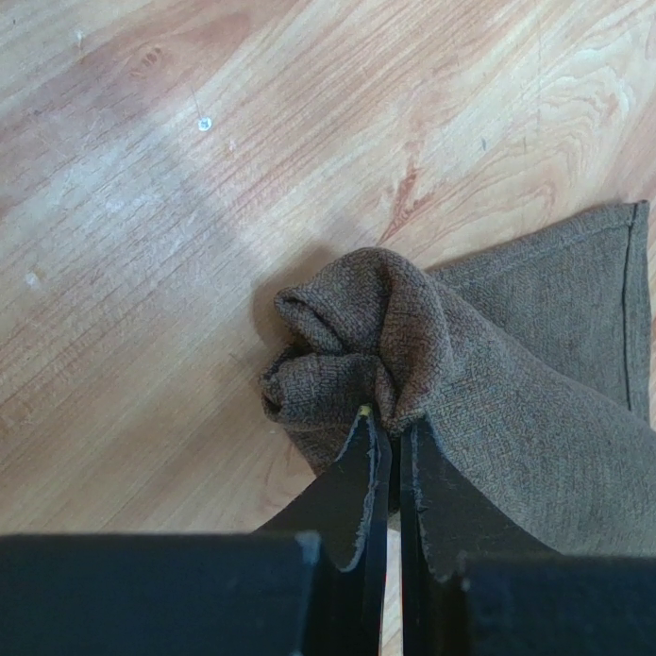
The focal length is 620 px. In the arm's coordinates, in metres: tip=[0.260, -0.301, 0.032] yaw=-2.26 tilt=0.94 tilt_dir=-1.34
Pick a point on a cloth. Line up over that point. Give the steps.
Cloth: pixel (497, 345)
Spot straight below the gripper: (335, 400)
Gap right in the picture ≈ 0.043 m
Gap up in the picture ≈ 0.014 m
Picture right, in the arm's axes = (cos(yaw), sin(yaw)) = (cos(-2.26), sin(-2.26)) = (-0.636, -0.772)
Picture up, in the arm's axes = (-sin(yaw), cos(yaw)) = (0.772, -0.636)
Move = gap right · picture right + gap up · picture up = 0.043 · (-0.636, -0.772) + 0.014 · (0.772, -0.636) = (-0.017, -0.042) m
New position = tip + move = (0.260, -0.301) + (-0.017, -0.042) = (0.243, -0.343) m
Length of the move = √((-0.017)² + (-0.042)²) = 0.045 m
Lined up before moving (within 0.02 m)? 0.045 ≥ 0.02, so no
